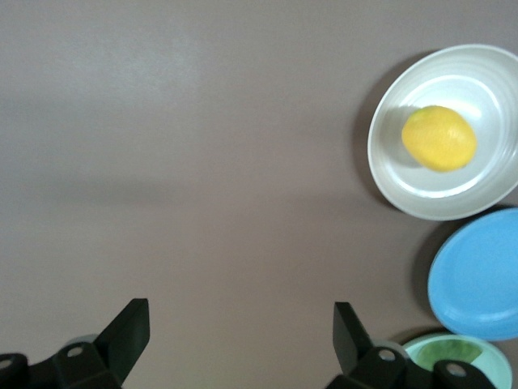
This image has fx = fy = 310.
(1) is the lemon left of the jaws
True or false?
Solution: false
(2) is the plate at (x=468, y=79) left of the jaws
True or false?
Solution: false
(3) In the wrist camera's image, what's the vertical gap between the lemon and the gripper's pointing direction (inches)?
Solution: up: 4.3 in
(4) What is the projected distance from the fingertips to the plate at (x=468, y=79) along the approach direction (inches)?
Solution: 8.0 in
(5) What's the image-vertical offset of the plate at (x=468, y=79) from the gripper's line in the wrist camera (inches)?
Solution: up: 7.1 in
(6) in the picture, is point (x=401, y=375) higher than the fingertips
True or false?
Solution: false
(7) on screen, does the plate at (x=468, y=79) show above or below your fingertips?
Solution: above
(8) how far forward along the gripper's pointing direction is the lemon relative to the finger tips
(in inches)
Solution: 6.5 in
